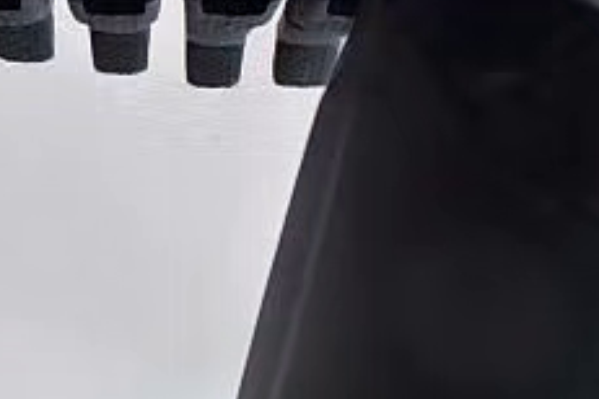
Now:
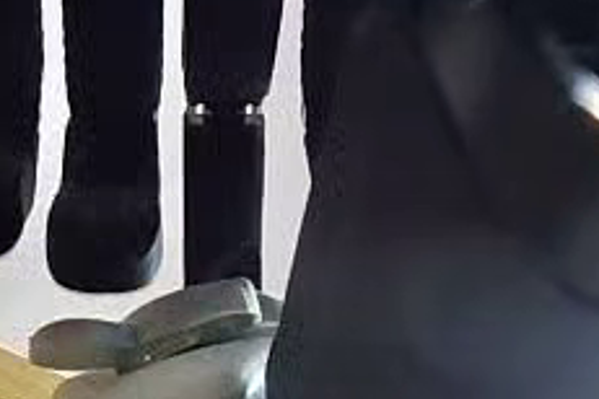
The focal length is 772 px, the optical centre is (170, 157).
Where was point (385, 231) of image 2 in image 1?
on the gripper
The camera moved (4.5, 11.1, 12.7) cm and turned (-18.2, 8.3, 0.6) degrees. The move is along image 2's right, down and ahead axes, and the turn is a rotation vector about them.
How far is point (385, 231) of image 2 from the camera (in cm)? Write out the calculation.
Same point in image 1: it moves with the camera, so can't triangulate
Estimated depth ≈ 5.4 cm
